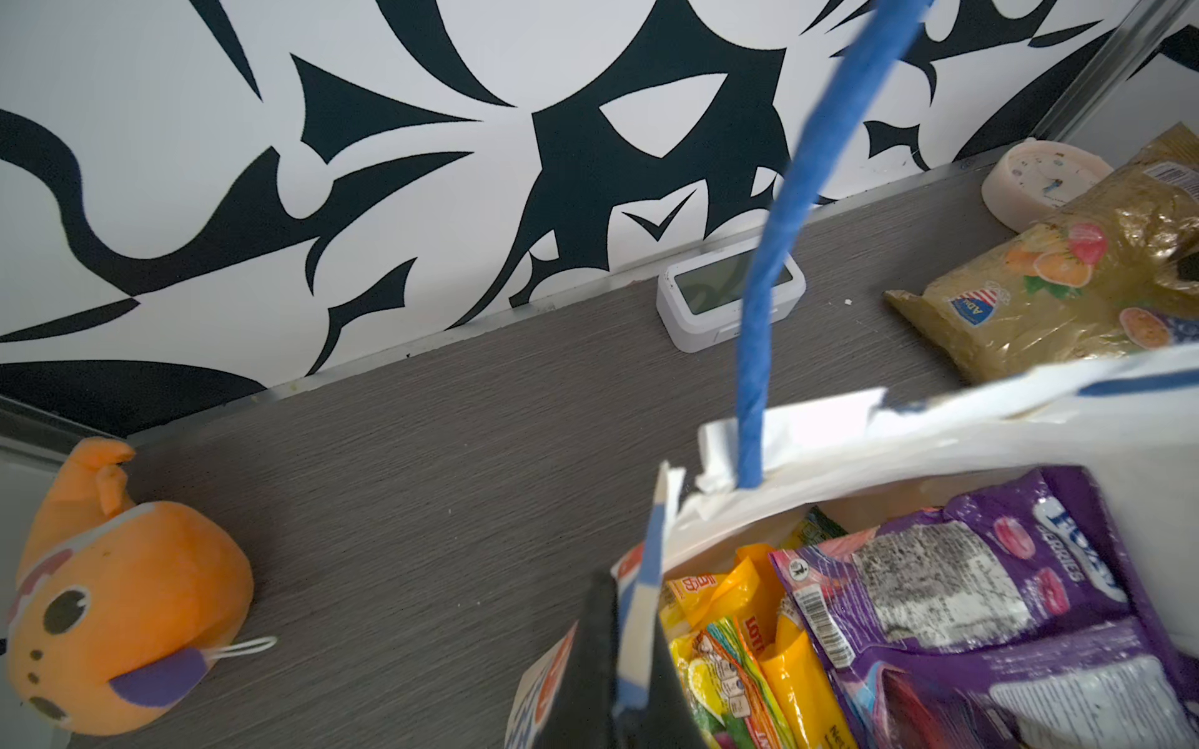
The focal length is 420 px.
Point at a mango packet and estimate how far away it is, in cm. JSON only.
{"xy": [793, 669], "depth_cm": 20.4}
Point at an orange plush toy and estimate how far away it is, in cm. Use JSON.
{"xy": [135, 583], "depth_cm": 25.0}
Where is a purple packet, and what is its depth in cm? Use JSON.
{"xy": [980, 617], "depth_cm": 17.4}
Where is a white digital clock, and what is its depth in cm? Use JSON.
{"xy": [701, 284], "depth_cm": 40.4}
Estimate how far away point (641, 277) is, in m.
0.50
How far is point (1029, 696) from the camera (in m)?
0.16
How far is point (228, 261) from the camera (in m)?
0.33
